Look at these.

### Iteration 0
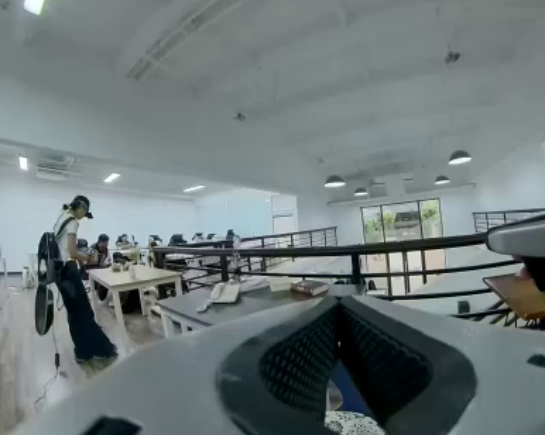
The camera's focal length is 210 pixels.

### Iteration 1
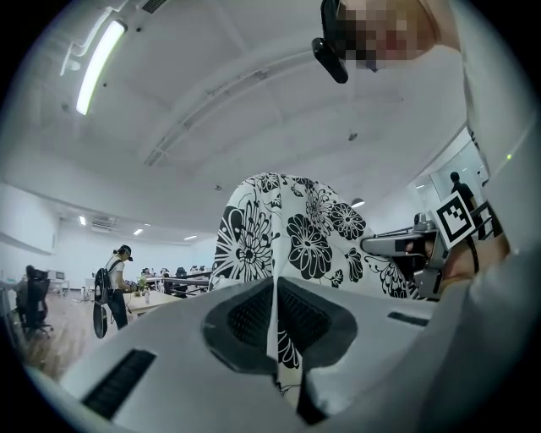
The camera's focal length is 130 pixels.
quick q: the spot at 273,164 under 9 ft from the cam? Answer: no
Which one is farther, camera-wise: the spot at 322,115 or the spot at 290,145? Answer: the spot at 290,145
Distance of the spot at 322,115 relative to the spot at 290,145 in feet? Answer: 3.4 ft
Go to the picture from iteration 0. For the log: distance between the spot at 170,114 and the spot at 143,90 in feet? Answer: 1.9 ft
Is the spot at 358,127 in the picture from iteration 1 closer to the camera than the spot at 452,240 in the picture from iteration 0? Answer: no
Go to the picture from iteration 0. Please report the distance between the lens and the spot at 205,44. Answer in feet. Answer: 8.0 ft
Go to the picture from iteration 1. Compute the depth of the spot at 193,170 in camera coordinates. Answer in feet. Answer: 10.2 ft
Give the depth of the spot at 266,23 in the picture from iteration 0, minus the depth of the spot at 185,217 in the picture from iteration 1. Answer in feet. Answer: -3.0 ft
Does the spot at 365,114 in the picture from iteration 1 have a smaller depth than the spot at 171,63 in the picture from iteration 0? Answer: yes
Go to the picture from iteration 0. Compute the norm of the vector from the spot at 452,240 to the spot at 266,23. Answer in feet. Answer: 10.1 ft
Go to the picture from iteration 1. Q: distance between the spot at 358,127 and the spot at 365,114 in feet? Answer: 1.3 ft
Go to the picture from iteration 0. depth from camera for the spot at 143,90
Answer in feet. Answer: 9.5 ft
